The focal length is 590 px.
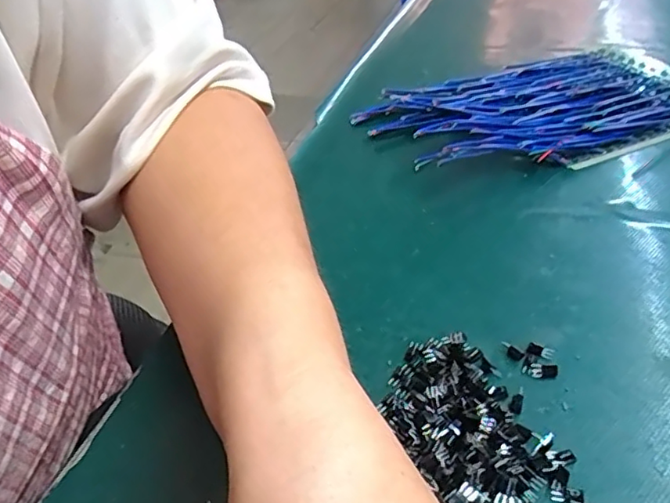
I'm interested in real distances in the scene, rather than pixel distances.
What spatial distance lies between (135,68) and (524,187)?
26.0 cm

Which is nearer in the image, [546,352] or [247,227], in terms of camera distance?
[247,227]

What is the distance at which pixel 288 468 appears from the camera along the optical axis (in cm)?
13.5

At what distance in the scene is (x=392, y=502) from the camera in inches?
5.33

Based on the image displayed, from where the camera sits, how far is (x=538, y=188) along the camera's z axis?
1.304 ft

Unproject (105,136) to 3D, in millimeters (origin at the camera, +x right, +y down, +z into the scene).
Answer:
(-102, -50, 271)

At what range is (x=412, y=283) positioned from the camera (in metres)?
0.327

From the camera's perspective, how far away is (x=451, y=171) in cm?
41.5

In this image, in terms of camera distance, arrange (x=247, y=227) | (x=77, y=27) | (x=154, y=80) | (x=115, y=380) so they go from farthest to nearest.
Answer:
(x=115, y=380) > (x=154, y=80) > (x=77, y=27) > (x=247, y=227)

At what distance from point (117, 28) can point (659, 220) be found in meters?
0.312

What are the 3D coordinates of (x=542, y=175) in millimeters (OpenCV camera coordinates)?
(145, -52, 413)

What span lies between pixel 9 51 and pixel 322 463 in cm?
17.8

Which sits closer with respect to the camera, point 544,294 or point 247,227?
point 247,227

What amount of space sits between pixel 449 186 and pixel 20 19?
26.9cm

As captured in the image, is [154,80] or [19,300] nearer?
[19,300]

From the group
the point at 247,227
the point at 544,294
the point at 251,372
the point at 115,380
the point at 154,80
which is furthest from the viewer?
the point at 115,380

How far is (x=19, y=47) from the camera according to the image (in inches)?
8.52

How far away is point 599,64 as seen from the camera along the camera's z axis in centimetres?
54.6

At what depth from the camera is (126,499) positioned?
229mm

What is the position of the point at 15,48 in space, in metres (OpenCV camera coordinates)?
(-0.111, -0.069, 0.216)

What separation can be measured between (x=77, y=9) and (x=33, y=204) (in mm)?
74

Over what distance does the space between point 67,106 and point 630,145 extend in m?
0.383

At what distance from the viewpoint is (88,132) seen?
269 mm
